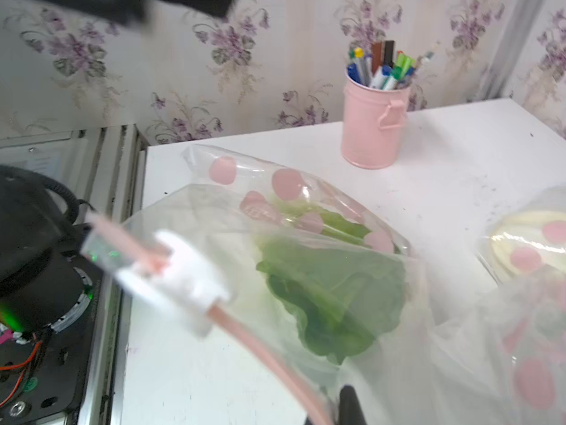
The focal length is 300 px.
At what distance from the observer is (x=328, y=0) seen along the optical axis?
496 mm

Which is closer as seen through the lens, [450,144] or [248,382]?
[248,382]

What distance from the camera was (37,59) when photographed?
48.7cm

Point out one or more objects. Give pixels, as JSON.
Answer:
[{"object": "clear zip-top bag", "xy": [369, 223]}, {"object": "chinese cabbages", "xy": [331, 299]}, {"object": "white slider", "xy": [185, 280]}]

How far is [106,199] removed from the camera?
43.8cm

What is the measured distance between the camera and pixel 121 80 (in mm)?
519

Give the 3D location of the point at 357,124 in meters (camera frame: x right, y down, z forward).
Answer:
(0.108, -0.114, 0.421)

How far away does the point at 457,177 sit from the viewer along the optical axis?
1.430 ft

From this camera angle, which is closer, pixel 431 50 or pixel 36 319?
pixel 36 319

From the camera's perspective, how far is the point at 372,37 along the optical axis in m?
0.542

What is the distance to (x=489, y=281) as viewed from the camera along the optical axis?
312 mm

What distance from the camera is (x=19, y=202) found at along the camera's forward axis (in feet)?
0.784

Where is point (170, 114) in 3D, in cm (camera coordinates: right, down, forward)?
(-18.3, -15.3, 56.4)

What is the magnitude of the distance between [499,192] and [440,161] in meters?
0.097

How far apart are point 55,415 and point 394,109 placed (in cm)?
44.1

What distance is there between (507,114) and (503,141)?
10.2 cm

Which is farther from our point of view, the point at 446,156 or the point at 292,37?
the point at 292,37

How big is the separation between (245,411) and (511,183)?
46.1 cm
